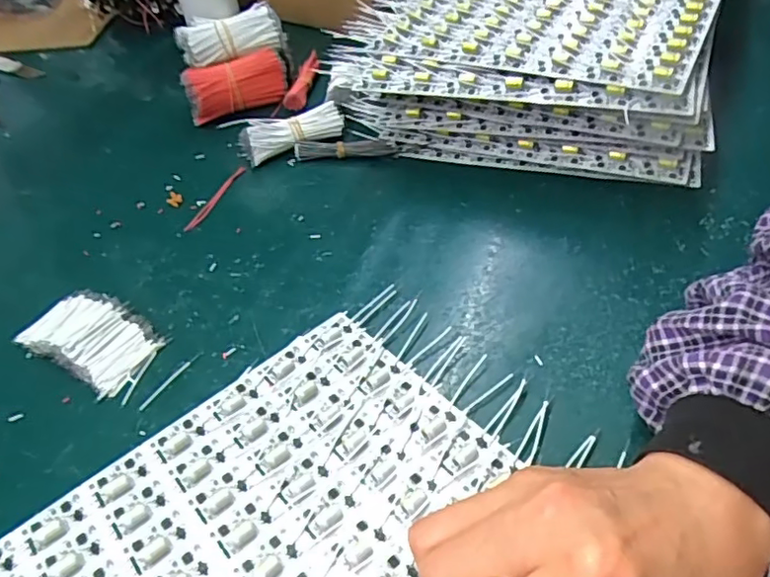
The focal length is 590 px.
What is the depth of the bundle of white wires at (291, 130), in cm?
52.6
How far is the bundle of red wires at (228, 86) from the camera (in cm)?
56.7
